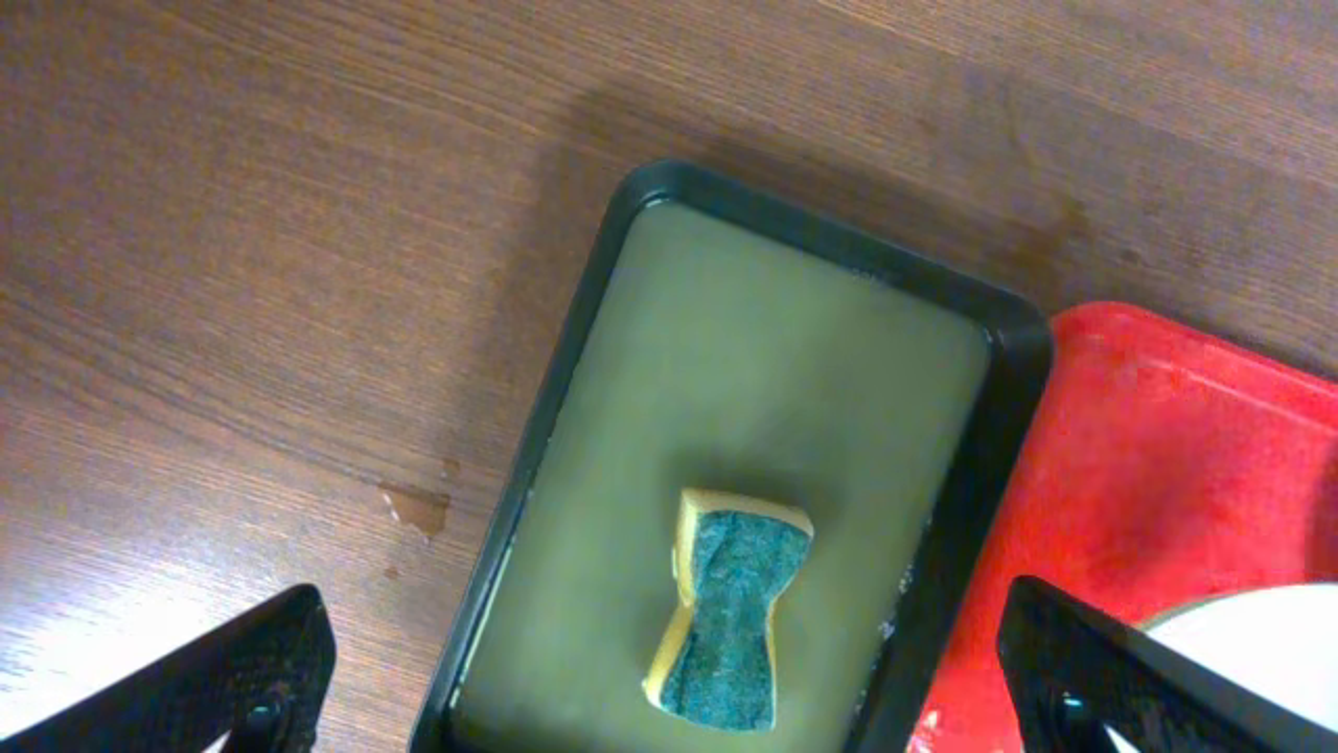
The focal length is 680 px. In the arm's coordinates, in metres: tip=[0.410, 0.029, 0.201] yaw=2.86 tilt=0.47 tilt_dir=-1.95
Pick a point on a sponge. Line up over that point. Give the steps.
Sponge: pixel (745, 536)
Spot straight below the gripper: (645, 457)
Offset right in the picture ≈ 0.040 m
Offset up in the picture ≈ -0.029 m
Picture right, in the arm's axes = (cos(yaw), sin(yaw)) = (cos(2.86), sin(2.86)) = (-0.961, 0.278)
Picture up, in the arm's axes = (-sin(yaw), cos(yaw)) = (-0.278, -0.961)
Move = offset right * picture right + offset up * picture up = 0.040 * (-0.961, 0.278) + (-0.029) * (-0.278, -0.961) = (-0.030, 0.039) m
Target = tip + move = (0.410, 0.029) + (-0.030, 0.039) = (0.380, 0.068) m
Length of the move = sqrt((-0.030)^2 + 0.039^2) = 0.049 m
Lined up before the move (within 0.02 m)? 0.049 >= 0.02, so no
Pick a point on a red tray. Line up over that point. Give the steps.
Red tray: pixel (1167, 509)
Spot straight below the gripper: (645, 457)
Offset right in the picture ≈ 0.247 m
Offset up in the picture ≈ -0.024 m
Picture right, in the arm's axes = (cos(yaw), sin(yaw)) = (cos(2.86), sin(2.86)) = (-0.961, 0.278)
Picture up, in the arm's axes = (-sin(yaw), cos(yaw)) = (-0.278, -0.961)
Move = offset right * picture right + offset up * picture up = 0.247 * (-0.961, 0.278) + (-0.024) * (-0.278, -0.961) = (-0.231, 0.092) m
Target = tip + move = (0.410, 0.029) + (-0.231, 0.092) = (0.179, 0.121) m
Length of the move = sqrt((-0.231)^2 + 0.092^2) = 0.249 m
Lined up before the move (within 0.02 m)? 0.249 >= 0.02, so no
